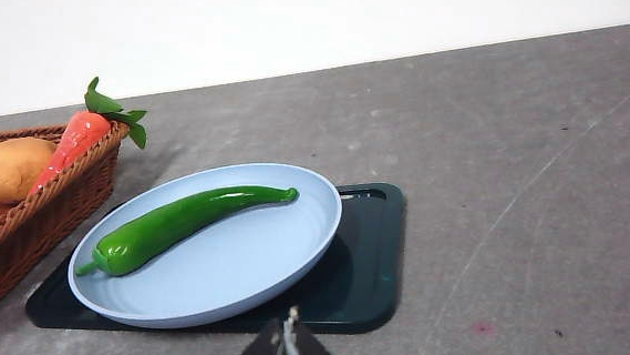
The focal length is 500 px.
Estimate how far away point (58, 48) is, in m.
0.754
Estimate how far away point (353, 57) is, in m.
0.692
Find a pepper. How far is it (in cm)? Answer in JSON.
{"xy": [186, 223], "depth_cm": 38.9}
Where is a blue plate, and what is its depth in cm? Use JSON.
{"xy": [252, 271], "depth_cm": 34.4}
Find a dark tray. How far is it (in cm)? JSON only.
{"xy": [371, 271], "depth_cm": 32.4}
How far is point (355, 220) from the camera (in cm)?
37.9
